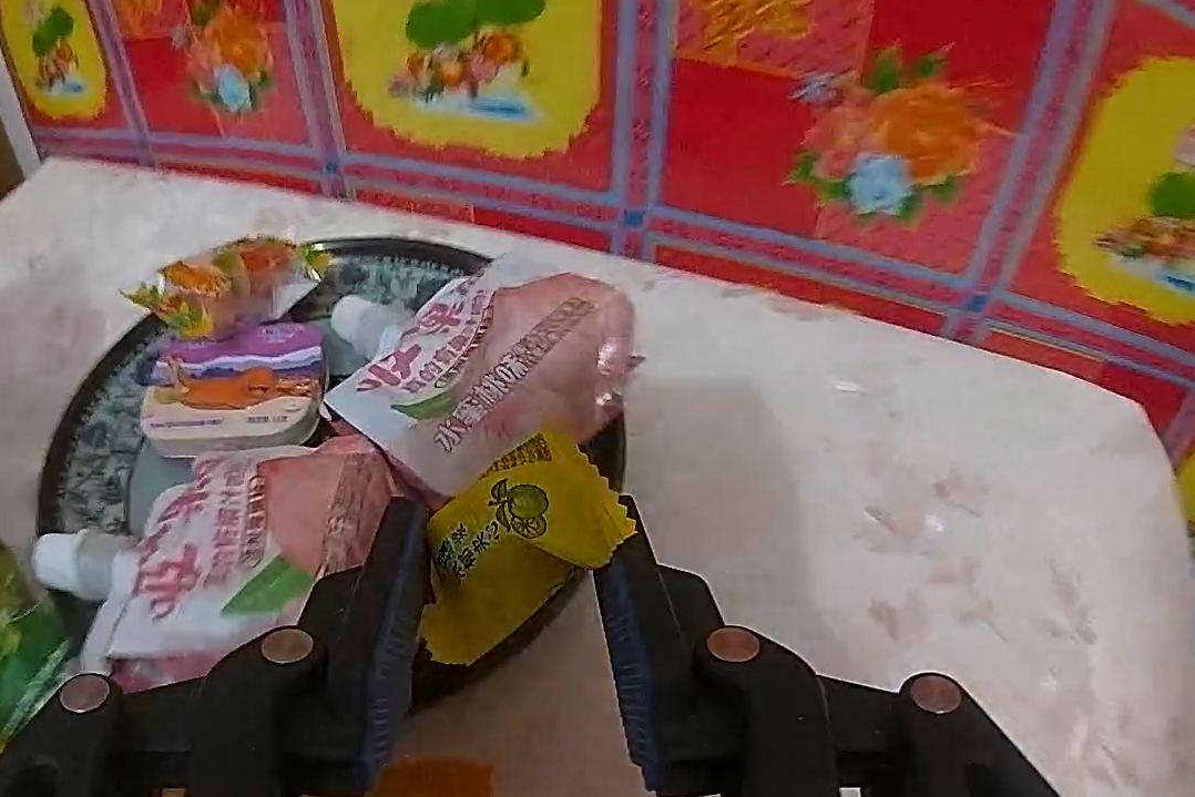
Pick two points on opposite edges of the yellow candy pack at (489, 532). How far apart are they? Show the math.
Physical span ≈ 2.4 cm
Endpoints: (458, 493), (546, 604)
Apparent span = √((546 - 458)² + (604 - 493)²) = 142 px
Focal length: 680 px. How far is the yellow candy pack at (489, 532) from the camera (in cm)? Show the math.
Depth = focal length × physical span / apparent span = 680 × 2.4 / 142 = 11.5 cm
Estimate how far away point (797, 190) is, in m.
0.234
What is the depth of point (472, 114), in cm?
26.7
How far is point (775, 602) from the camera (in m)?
0.157
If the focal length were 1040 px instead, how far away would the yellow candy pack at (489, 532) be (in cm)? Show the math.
Depth = focal length × physical span / apparent span = 1040 × 2.4 / 142 = 17.6 cm
